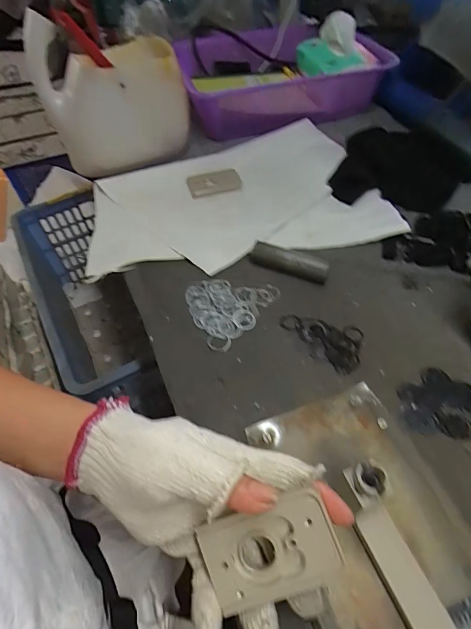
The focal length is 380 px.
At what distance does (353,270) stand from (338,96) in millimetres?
367

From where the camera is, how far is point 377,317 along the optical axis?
406 mm

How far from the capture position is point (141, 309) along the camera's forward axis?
0.431 m

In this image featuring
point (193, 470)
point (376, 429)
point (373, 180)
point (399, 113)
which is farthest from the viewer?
point (399, 113)

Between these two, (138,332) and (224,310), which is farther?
(138,332)

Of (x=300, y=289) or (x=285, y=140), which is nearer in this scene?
(x=300, y=289)

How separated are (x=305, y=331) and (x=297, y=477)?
0.188 meters

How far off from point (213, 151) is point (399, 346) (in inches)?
17.10

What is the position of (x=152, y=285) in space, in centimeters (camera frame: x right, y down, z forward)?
(-9.8, -3.4, 44.8)

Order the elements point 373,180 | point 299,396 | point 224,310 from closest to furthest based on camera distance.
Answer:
1. point 299,396
2. point 224,310
3. point 373,180

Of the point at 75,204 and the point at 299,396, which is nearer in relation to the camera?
the point at 299,396

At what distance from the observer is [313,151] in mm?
574

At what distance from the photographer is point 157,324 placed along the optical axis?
40.9 cm

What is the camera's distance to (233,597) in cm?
22.0

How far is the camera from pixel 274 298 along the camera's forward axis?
0.425 metres

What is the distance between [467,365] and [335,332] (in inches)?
4.93

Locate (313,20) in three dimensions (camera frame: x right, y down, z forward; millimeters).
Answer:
(155, -583, 758)

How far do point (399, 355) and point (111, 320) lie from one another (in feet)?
2.218

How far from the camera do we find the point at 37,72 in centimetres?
49.3

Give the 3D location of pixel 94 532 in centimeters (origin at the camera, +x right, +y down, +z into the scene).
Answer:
(-12.0, 18.6, 32.3)

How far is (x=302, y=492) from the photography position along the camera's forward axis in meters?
0.220

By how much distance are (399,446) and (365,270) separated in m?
0.211

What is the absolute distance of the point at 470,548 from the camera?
267 millimetres
